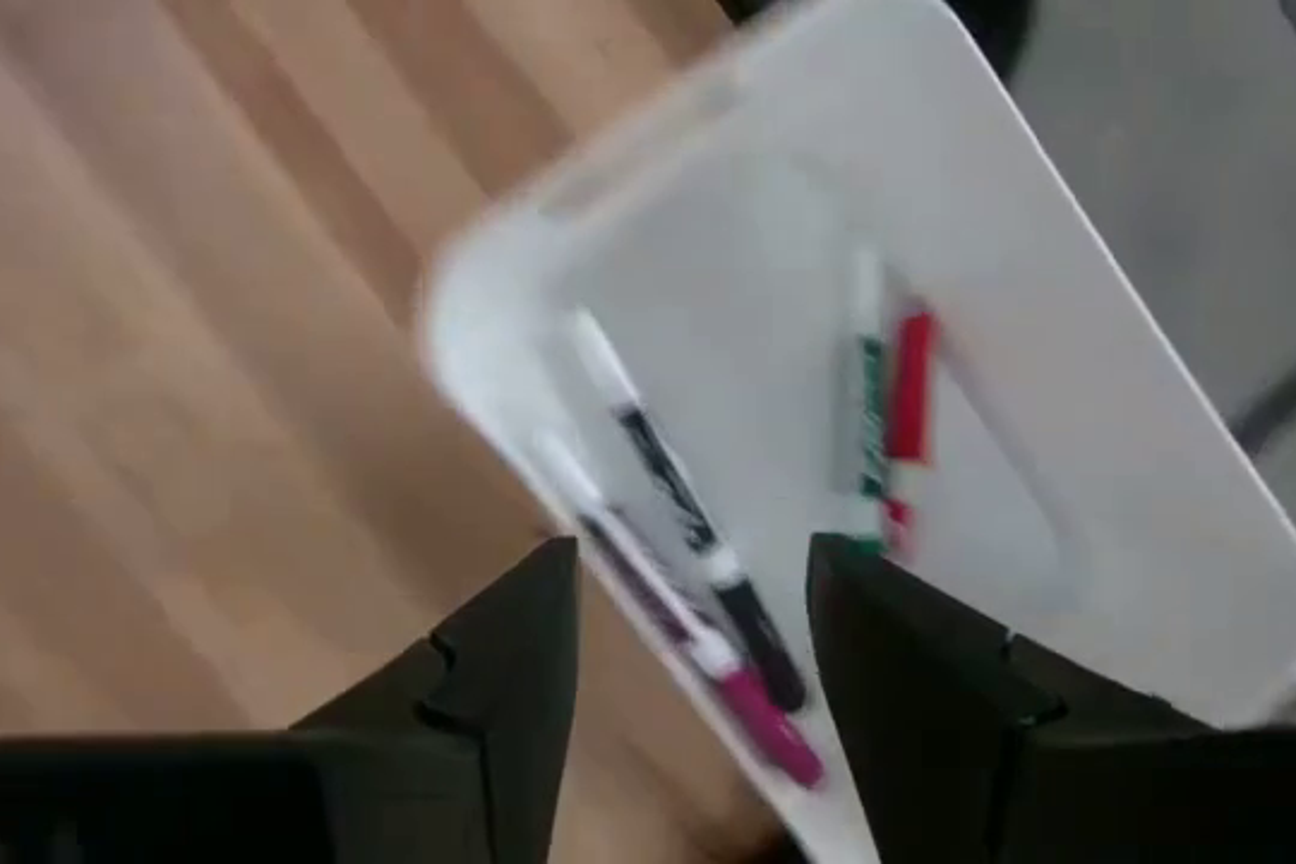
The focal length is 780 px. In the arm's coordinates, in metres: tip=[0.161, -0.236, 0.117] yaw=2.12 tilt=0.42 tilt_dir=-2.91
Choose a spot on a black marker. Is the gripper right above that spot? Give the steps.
Black marker: pixel (651, 469)
Going straight down, the gripper lands at: (604, 509)
Gap right in the image ≈ 0.015 m
Gap up in the image ≈ 0.012 m
Image right, in the arm's axes = (cos(yaw), sin(yaw)) = (cos(2.12), sin(2.12)) = (-0.522, 0.853)
Image up, in the arm's axes = (-sin(yaw), cos(yaw)) = (-0.853, -0.522)
Move = gap right * image right + gap up * image up = 0.015 * (-0.522, 0.853) + 0.012 * (-0.853, -0.522) = (-0.018, 0.007) m
Goal = tip + move = (0.161, -0.236) + (-0.018, 0.007) = (0.143, -0.229) m
Length of the move = sqrt((-0.018)^2 + 0.007^2) = 0.019 m
Lined up (within 0.02 m)? 0.019 < 0.02, so yes
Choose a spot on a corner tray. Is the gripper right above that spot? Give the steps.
Corner tray: pixel (1095, 337)
Going straight down, the gripper lands at: (604, 509)
Gap right in the image ≈ 0.115 m
Gap up in the image ≈ 0.046 m
Image right, in the arm's axes = (cos(yaw), sin(yaw)) = (cos(2.12), sin(2.12)) = (-0.522, 0.853)
Image up, in the arm's axes = (-sin(yaw), cos(yaw)) = (-0.853, -0.522)
Move = gap right * image right + gap up * image up = 0.115 * (-0.522, 0.853) + 0.046 * (-0.853, -0.522) = (-0.099, 0.074) m
Goal = tip + move = (0.161, -0.236) + (-0.099, 0.074) = (0.062, -0.162) m
Length of the move = sqrt((-0.099)^2 + 0.074^2) = 0.124 m
Lined up (within 0.02 m)? 0.124 >= 0.02, so no
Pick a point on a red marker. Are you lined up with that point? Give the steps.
Red marker: pixel (910, 394)
Going straight down, the gripper lands at: (604, 509)
Gap right in the image ≈ 0.091 m
Gap up in the image ≈ 0.034 m
Image right, in the arm's axes = (cos(yaw), sin(yaw)) = (cos(2.12), sin(2.12)) = (-0.522, 0.853)
Image up, in the arm's axes = (-sin(yaw), cos(yaw)) = (-0.853, -0.522)
Move = gap right * image right + gap up * image up = 0.091 * (-0.522, 0.853) + 0.034 * (-0.853, -0.522) = (-0.077, 0.060) m
Goal = tip + move = (0.161, -0.236) + (-0.077, 0.060) = (0.084, -0.176) m
Length of the move = sqrt((-0.077)^2 + 0.060^2) = 0.098 m
Lined up (within 0.02 m)? 0.098 >= 0.02, so no
